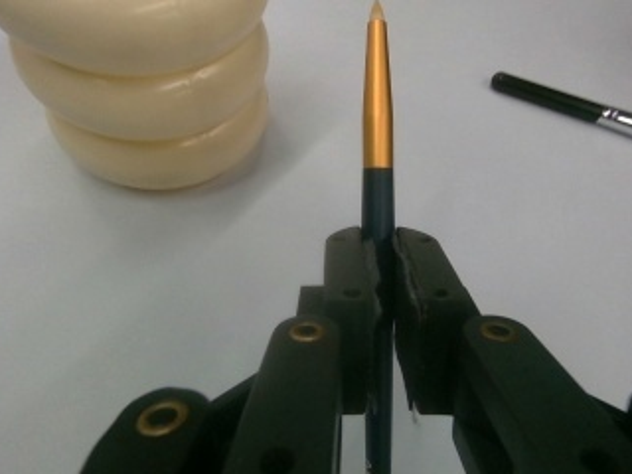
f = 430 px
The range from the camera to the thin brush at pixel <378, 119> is 9 cm.
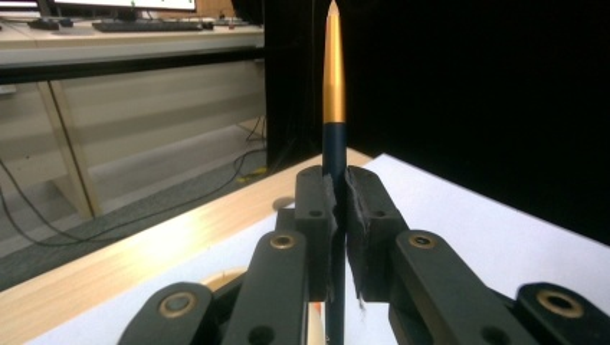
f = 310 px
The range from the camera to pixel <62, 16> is 128 cm.
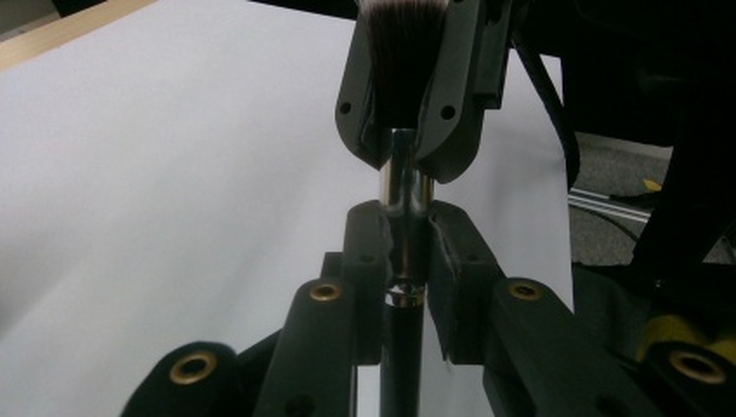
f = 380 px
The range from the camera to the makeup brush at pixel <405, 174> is 9 cm.
